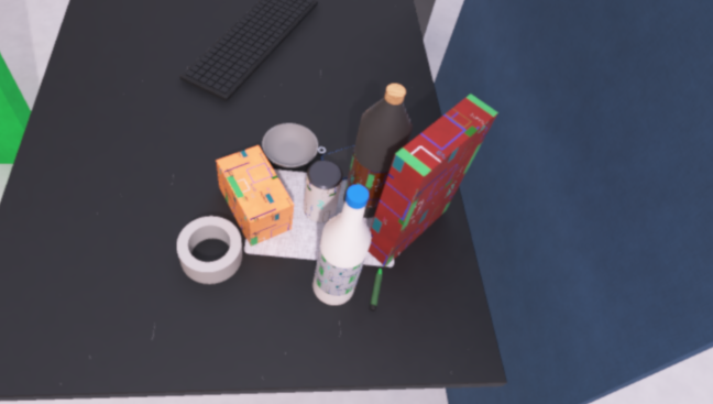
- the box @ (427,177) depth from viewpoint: 78.5 cm.
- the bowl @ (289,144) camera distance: 113.0 cm.
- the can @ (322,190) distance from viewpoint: 94.4 cm.
